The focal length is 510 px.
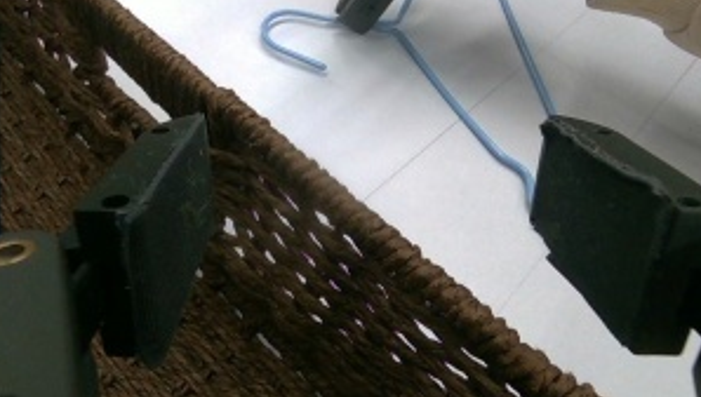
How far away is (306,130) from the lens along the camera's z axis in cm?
30.5

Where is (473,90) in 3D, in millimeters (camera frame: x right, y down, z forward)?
(85, -74, 351)

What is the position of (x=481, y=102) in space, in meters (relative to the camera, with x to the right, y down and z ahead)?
(0.088, -0.065, 0.346)

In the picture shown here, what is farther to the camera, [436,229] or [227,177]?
[436,229]

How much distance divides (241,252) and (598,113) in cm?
28.2

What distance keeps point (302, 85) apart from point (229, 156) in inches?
6.70

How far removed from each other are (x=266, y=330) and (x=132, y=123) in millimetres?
106

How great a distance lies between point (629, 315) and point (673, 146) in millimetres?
325

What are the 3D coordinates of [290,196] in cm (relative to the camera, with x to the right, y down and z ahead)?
(-1.8, -0.1, 15.6)

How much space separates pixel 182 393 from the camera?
0.678ft

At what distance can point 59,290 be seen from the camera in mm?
64

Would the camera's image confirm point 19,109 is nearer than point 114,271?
No

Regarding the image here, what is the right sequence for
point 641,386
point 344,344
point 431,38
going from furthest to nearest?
point 431,38
point 641,386
point 344,344

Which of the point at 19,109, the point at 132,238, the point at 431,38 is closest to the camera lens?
the point at 132,238

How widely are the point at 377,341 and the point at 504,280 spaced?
13.1 centimetres

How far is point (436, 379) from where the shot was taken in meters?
0.146

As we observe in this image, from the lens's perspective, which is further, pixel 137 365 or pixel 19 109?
pixel 19 109

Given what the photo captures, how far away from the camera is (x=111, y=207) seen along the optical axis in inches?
3.05

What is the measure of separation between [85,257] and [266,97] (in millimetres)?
250

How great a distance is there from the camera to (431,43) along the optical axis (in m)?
0.375

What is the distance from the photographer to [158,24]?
338 mm

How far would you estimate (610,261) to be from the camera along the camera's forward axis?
0.090 meters

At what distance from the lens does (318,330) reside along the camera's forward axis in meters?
0.180
